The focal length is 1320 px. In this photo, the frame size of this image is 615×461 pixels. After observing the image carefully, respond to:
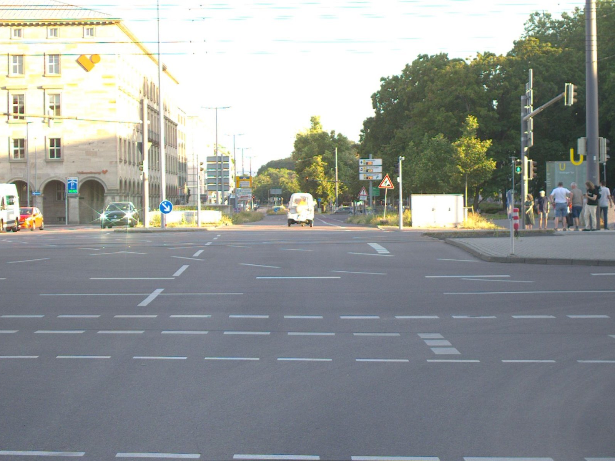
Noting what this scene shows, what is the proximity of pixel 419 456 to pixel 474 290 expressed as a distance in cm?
1249

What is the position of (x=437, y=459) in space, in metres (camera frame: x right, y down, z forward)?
(0.79, 1.39, 8.06)

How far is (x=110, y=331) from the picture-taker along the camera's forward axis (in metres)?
14.9

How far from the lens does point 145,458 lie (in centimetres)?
789

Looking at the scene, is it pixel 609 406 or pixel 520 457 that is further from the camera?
pixel 609 406

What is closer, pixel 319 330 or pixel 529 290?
pixel 319 330

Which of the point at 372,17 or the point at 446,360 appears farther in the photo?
the point at 372,17

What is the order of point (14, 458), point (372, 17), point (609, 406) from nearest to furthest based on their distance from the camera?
1. point (14, 458)
2. point (609, 406)
3. point (372, 17)

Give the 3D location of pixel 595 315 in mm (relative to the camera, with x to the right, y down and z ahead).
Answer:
(3638, 1068, 16688)

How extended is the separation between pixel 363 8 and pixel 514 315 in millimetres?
20741

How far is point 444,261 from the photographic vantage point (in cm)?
2686

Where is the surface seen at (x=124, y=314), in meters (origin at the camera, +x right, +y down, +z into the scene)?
(-2.33, 1.07, 16.74)

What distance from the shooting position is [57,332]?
14.8 metres

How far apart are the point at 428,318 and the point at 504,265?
30.7 feet

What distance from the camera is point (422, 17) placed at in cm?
3888

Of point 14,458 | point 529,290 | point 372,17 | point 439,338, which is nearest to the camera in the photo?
point 14,458

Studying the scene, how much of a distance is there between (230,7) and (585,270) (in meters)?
15.3

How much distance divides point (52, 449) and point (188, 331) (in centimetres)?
683

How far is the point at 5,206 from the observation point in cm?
7024

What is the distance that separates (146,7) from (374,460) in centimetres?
2902

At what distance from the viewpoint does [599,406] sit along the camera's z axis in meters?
10.1

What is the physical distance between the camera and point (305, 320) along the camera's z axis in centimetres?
1624

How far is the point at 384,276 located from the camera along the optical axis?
23.4 metres
